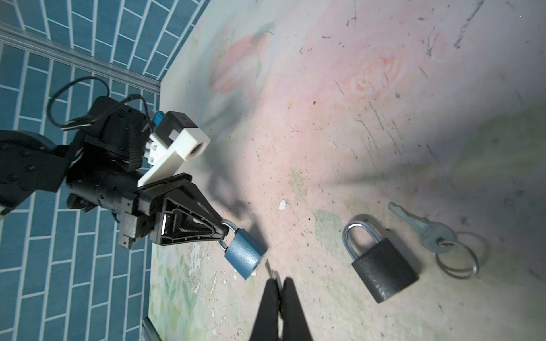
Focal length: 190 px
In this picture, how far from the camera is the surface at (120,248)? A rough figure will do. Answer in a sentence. The z-distance from the camera to the surface at (120,248) is 0.59 meters.
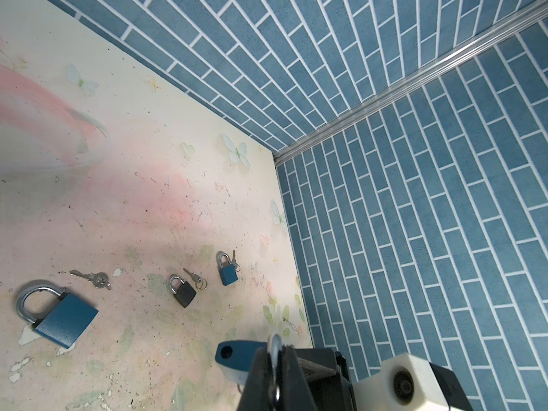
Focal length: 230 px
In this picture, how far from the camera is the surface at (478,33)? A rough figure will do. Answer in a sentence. The z-distance from the camera to the surface at (478,33) is 0.63 meters.
